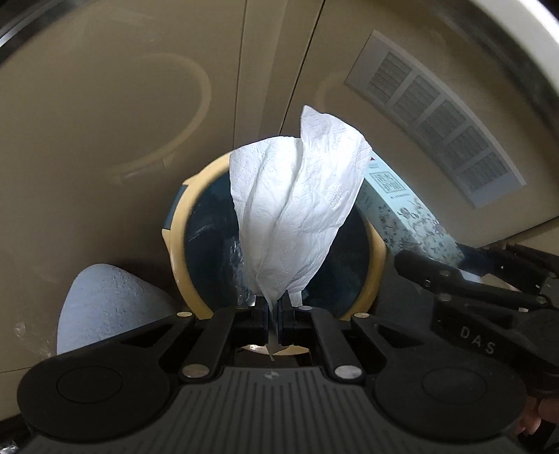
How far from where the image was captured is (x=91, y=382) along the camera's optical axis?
4.5 cm

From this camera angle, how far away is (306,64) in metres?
0.270

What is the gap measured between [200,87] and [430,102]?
236 mm

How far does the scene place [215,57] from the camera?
0.681ft

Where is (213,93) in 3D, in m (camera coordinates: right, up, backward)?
(-0.069, 0.155, -0.257)

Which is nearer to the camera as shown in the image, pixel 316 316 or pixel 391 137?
pixel 316 316

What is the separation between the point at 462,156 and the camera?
21.9cm

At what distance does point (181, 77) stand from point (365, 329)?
0.239 m

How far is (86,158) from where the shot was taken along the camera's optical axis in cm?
16.6

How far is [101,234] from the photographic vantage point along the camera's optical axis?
0.840ft

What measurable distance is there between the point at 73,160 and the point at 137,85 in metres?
0.079

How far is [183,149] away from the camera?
0.292 metres

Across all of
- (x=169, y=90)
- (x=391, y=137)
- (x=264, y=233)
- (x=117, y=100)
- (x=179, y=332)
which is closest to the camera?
(x=179, y=332)

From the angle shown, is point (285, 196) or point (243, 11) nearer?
point (285, 196)

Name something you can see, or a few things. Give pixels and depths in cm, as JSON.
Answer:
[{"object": "crumpled white paper tissue", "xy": [297, 210], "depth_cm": 11.9}]

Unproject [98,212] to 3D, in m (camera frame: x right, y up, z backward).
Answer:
(-0.186, 0.020, -0.227)

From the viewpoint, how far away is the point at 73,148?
0.146 m

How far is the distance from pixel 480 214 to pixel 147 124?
38.2cm
